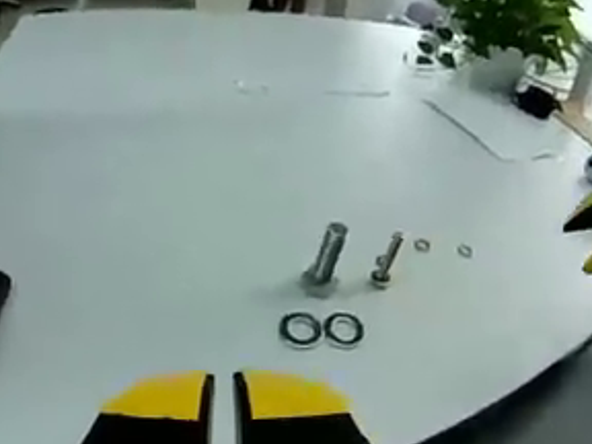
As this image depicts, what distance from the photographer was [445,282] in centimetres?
43.2

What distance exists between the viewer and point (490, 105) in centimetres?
90.8

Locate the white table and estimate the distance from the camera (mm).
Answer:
(149, 153), 506 mm

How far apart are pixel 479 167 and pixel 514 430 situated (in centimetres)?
44.0

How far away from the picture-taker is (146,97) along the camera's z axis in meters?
0.624

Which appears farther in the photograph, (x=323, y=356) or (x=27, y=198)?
(x=27, y=198)

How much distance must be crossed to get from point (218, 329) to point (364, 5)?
10.995 ft

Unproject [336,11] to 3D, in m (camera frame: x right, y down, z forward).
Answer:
(0.382, -1.692, 3.266)

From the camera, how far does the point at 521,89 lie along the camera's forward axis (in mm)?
1000

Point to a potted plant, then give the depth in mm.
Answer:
(514, 9), 895 mm

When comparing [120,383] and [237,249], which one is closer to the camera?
[120,383]

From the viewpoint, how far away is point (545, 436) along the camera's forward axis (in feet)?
1.014

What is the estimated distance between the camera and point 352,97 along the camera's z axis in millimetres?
764

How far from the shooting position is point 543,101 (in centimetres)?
93.2

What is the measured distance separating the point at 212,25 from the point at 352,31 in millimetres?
421

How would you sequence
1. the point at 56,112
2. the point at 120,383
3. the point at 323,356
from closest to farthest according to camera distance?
1. the point at 120,383
2. the point at 323,356
3. the point at 56,112

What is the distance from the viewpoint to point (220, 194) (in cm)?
47.2

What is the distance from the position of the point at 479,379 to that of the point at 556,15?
3.131 ft

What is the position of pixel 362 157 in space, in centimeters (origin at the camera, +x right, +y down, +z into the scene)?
(9.4, -8.8, 60.0)
